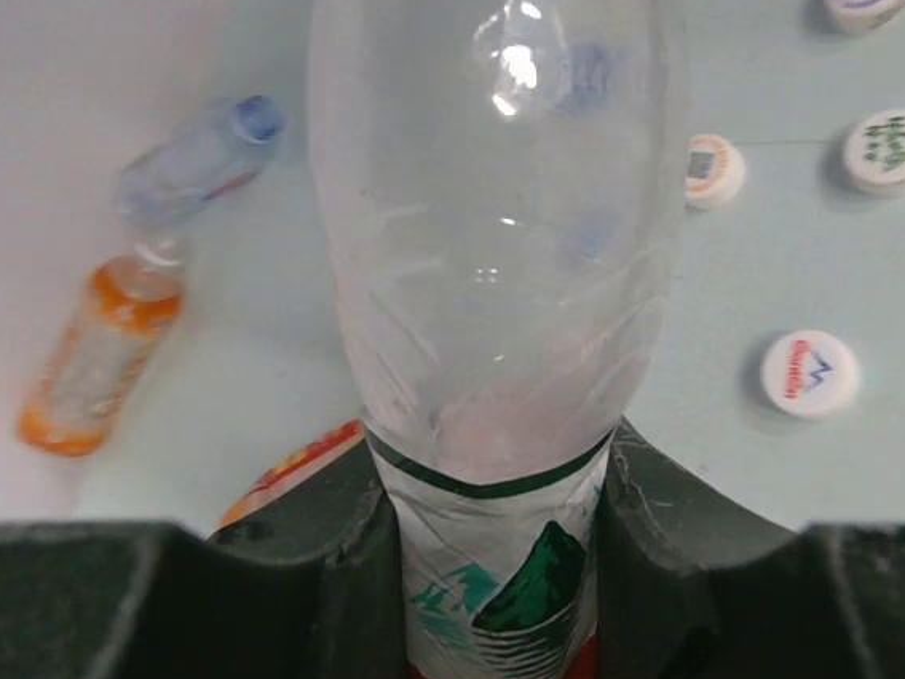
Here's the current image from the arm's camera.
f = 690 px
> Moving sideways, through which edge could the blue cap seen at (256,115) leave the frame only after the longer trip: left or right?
Right.
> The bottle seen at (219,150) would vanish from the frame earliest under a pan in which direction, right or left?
Right.
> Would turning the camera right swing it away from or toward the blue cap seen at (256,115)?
Away from.
